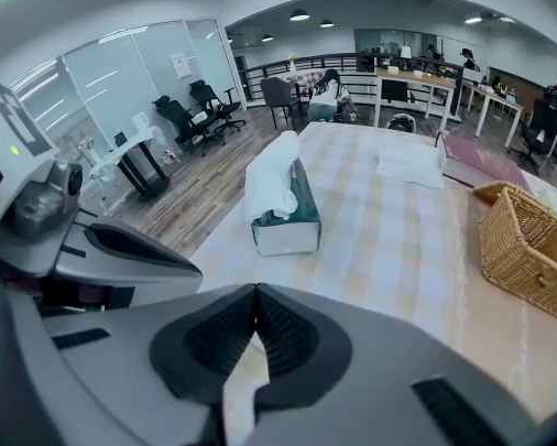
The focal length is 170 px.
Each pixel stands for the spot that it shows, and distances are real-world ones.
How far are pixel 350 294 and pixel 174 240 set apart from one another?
1.506 m

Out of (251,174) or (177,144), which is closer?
(251,174)

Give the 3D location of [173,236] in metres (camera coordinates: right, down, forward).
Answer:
(-0.957, 0.141, 1.355)

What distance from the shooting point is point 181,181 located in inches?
76.23

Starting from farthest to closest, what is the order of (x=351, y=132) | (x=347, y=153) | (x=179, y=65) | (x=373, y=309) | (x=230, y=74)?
1. (x=230, y=74)
2. (x=179, y=65)
3. (x=351, y=132)
4. (x=347, y=153)
5. (x=373, y=309)

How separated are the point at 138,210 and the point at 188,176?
0.821 meters

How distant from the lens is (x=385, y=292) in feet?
0.651

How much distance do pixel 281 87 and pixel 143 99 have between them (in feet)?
7.011

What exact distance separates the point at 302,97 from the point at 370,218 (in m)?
3.545

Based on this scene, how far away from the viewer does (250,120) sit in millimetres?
3010

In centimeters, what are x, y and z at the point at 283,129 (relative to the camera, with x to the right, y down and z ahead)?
(10.4, -148.5, 240.7)

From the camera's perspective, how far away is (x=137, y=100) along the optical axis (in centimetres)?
157.2

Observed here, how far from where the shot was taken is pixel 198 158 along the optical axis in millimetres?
2291

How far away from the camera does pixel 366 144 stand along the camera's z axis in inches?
16.55

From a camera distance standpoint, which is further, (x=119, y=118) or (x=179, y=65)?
(x=179, y=65)

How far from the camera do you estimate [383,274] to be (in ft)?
0.700

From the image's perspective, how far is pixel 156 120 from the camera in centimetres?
197.6

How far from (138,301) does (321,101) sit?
2.334 meters

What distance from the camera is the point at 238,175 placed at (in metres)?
1.780

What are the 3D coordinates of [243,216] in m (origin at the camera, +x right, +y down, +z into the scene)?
(-0.067, -0.012, 0.319)

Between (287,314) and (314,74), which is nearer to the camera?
(287,314)

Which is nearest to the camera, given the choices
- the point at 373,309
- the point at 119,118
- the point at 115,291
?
the point at 115,291

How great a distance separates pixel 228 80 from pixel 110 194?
3408 mm
